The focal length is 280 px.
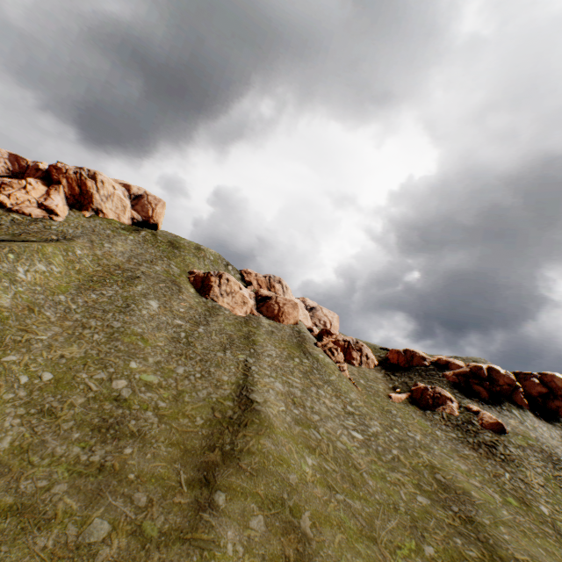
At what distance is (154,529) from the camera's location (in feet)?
50.6

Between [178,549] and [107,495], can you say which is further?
[107,495]

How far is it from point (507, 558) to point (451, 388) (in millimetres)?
29438

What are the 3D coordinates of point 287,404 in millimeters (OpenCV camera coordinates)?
(709, 13282, 30250)

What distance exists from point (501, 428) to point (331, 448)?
84.6 feet

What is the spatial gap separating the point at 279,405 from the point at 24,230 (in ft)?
175

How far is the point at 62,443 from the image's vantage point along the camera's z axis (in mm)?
19281

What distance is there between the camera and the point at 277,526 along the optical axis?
17.5m

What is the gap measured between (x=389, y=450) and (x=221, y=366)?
2063 centimetres

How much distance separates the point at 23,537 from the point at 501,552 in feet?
98.1

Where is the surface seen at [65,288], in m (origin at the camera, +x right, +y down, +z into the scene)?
(-28.05, 0.97, 36.56)

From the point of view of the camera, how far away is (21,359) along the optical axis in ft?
80.6

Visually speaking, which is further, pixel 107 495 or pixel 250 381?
pixel 250 381

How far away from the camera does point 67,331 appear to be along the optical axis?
30297 mm

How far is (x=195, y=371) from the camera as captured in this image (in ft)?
105

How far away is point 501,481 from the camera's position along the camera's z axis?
2888 centimetres

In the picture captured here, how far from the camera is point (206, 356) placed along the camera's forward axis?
3553 cm

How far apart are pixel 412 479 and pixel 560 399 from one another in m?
39.8

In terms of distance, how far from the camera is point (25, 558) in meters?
13.0

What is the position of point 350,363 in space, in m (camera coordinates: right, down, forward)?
(13.23, 15.73, 53.25)

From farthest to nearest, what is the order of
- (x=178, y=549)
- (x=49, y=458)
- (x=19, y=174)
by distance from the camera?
(x=19, y=174) > (x=49, y=458) > (x=178, y=549)

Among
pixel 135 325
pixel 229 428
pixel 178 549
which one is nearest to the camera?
pixel 178 549

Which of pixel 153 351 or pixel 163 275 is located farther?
pixel 163 275
